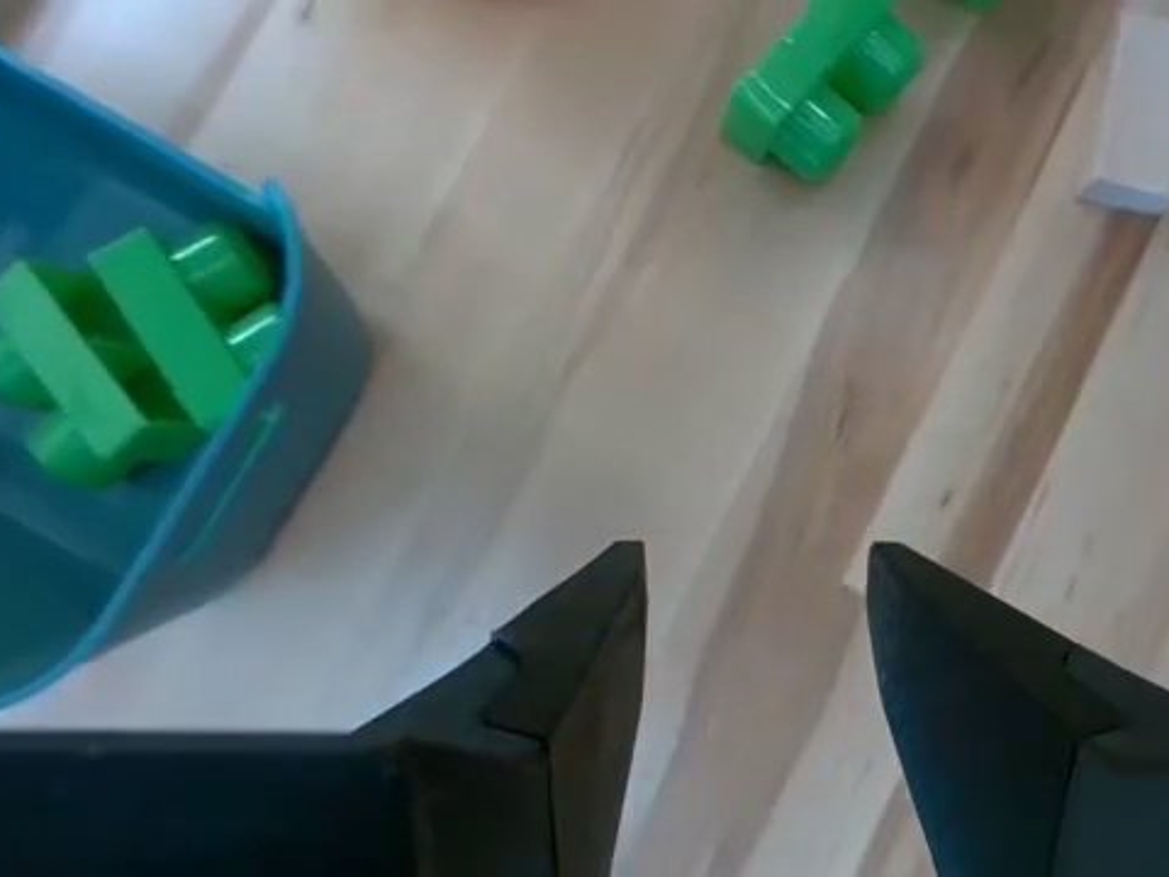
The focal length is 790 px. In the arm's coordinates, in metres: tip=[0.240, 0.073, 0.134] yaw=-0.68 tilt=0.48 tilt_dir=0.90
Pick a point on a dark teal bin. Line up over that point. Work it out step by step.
Dark teal bin: at (54, 568)
Where the gripper would land: (733, 564)
Offset right in the picture: about -0.217 m
Offset up in the picture: about -0.002 m
Picture right, in the arm's axes = (cos(yaw), sin(yaw)) = (cos(-0.68), sin(-0.68)) = (0.778, -0.629)
Picture up, in the arm's axes = (-sin(yaw), cos(yaw)) = (0.629, 0.778)
Move = offset right * picture right + offset up * picture up = -0.217 * (0.778, -0.629) + (-0.002) * (0.629, 0.778) = (-0.170, 0.135) m
Goal = tip + move = (0.240, 0.073) + (-0.170, 0.135) = (0.070, 0.208) m
Length of the move = sqrt((-0.170)^2 + 0.135^2) = 0.217 m
Already lined up (within 0.02 m)? 0.217 >= 0.02, so no
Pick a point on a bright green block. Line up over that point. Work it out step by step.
Bright green block: at (174, 330)
Where the gripper would land: (733, 564)
Offset right in the picture: about -0.165 m
Offset up in the picture: about 0.069 m
Picture right, in the arm's axes = (cos(yaw), sin(yaw)) = (cos(-0.68), sin(-0.68)) = (0.778, -0.629)
Picture up, in the arm's axes = (-sin(yaw), cos(yaw)) = (0.629, 0.778)
Move = offset right * picture right + offset up * picture up = -0.165 * (0.778, -0.629) + 0.069 * (0.629, 0.778) = (-0.085, 0.157) m
Goal = tip + move = (0.240, 0.073) + (-0.085, 0.157) = (0.155, 0.230) m
Length of the move = sqrt((-0.085)^2 + 0.157^2) = 0.179 m
Already lined up (within 0.02 m)? 0.179 >= 0.02, so no
